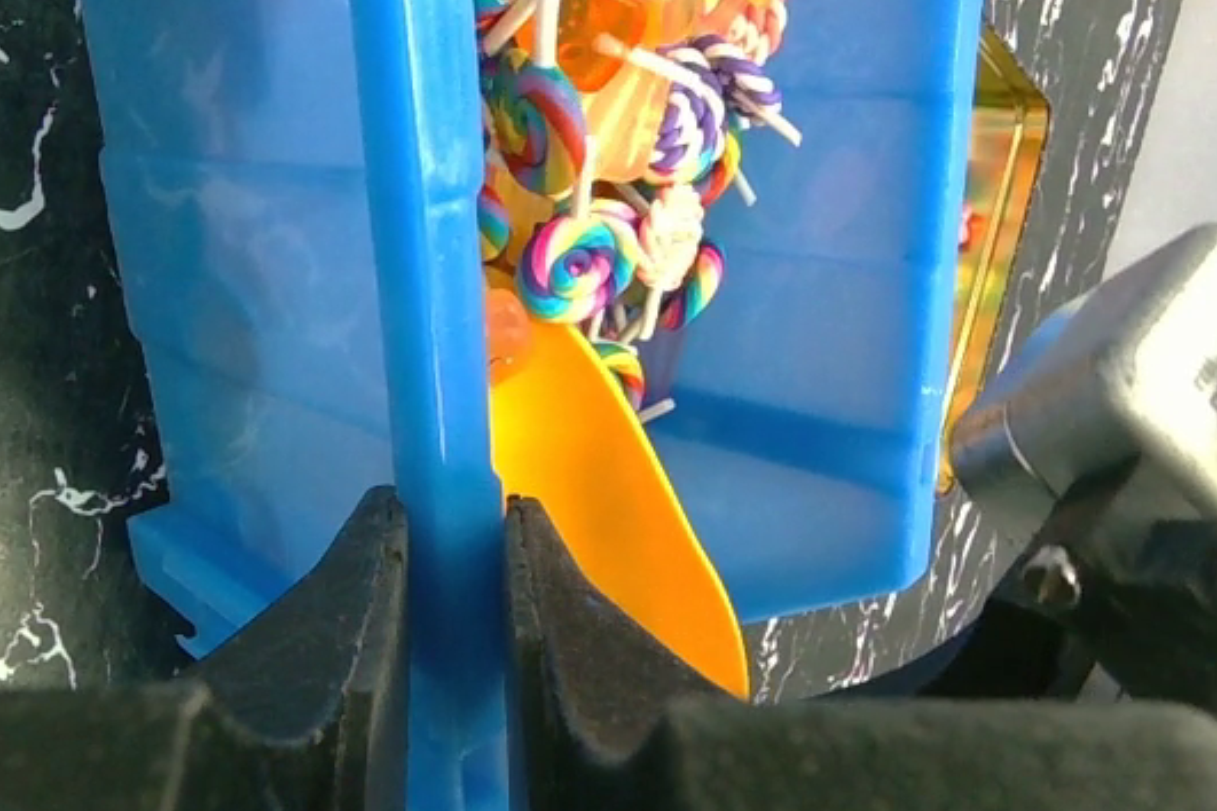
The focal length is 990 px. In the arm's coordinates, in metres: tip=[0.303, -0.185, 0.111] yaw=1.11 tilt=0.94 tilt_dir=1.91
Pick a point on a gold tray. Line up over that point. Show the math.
Gold tray: at (1014, 111)
Going straight down, the gripper lands at: (155, 400)
Gap right in the picture ≈ 0.360 m
Gap up in the picture ≈ 0.068 m
Picture right, in the arm's axes = (cos(yaw), sin(yaw)) = (cos(1.11), sin(1.11)) = (0.445, 0.896)
Picture up, in the arm's axes = (-sin(yaw), cos(yaw)) = (-0.896, 0.445)
Move = gap right · picture right + gap up · picture up = 0.360 · (0.445, 0.896) + 0.068 · (-0.896, 0.445) = (0.099, 0.353) m
Target = tip + move = (0.303, -0.185) + (0.099, 0.353) = (0.402, 0.168) m
Length of the move = √(0.099² + 0.353²) = 0.367 m
Lined up already (within 0.02 m)? 0.367 ≥ 0.02, so no
